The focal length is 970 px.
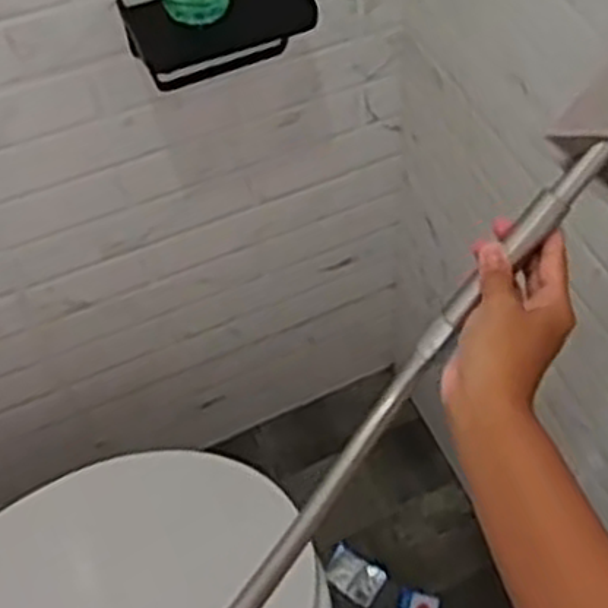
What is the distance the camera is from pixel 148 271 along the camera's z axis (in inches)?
49.68

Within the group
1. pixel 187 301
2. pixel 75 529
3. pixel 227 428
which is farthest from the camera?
pixel 227 428

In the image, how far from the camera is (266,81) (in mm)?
1091

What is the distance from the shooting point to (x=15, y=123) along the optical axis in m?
1.00

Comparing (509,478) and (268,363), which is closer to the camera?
(509,478)

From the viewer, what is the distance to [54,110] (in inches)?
39.82

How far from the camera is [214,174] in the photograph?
1191 millimetres

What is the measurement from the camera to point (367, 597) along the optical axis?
146.8 centimetres

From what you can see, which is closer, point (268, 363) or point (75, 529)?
point (75, 529)

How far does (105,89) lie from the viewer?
1.02 meters

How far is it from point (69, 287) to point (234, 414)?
14.22 inches

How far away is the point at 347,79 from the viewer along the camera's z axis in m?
1.13

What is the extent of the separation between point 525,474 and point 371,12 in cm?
72.2

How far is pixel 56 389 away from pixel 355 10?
635mm

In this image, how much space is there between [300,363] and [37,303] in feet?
1.40

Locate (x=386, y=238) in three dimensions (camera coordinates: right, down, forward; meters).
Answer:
(0.120, -0.094, 1.399)

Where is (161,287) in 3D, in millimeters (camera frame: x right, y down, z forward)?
(-184, -25, 1299)

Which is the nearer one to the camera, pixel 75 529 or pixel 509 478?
pixel 509 478

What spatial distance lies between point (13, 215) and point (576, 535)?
780 millimetres

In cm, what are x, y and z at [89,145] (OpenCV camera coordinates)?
(-23.1, -17.3, 106.6)

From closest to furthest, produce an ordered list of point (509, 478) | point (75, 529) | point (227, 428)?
1. point (509, 478)
2. point (75, 529)
3. point (227, 428)

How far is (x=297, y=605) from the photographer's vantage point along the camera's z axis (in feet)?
3.58

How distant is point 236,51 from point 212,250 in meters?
0.41
